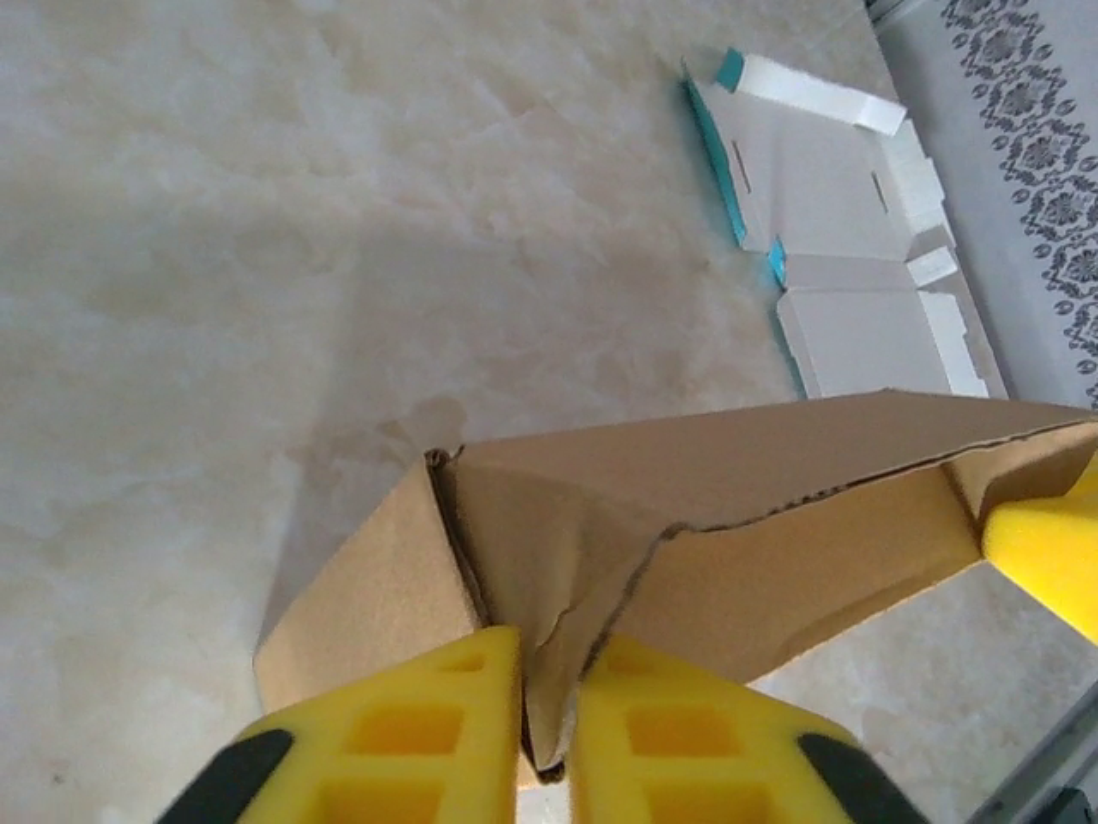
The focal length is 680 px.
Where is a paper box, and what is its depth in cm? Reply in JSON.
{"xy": [657, 514], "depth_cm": 7.9}
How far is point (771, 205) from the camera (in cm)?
47.0
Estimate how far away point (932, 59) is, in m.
0.71
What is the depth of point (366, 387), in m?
0.26
